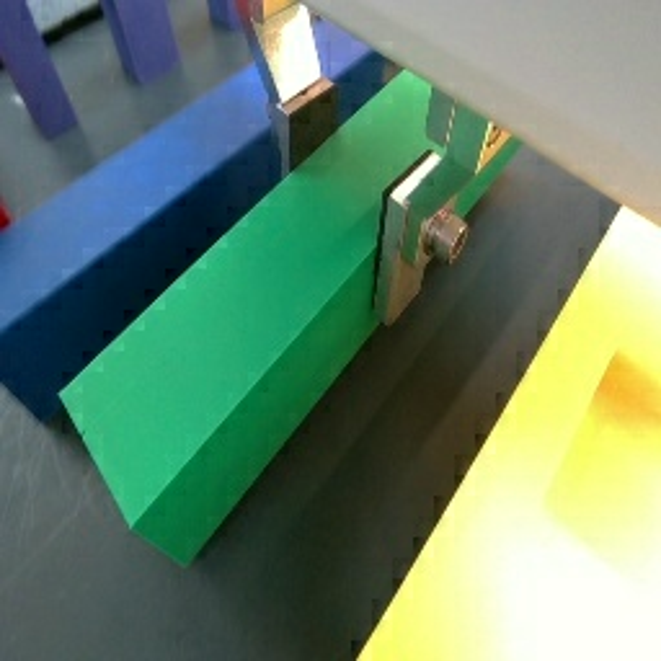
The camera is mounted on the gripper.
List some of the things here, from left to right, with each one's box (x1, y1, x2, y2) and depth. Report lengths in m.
purple block: [0, 0, 77, 137]; 0.212 m
blue rectangular block: [0, 23, 382, 418]; 0.139 m
purple block: [101, 0, 181, 83]; 0.248 m
yellow block: [361, 209, 661, 661]; 0.078 m

